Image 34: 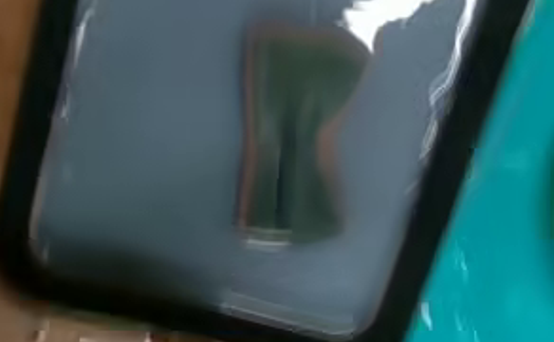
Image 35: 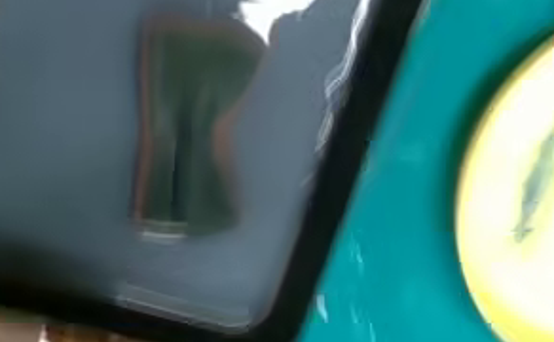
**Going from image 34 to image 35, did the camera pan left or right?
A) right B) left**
A)

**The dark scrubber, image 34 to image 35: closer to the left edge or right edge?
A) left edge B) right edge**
A)

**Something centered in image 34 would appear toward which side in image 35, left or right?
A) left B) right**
A)

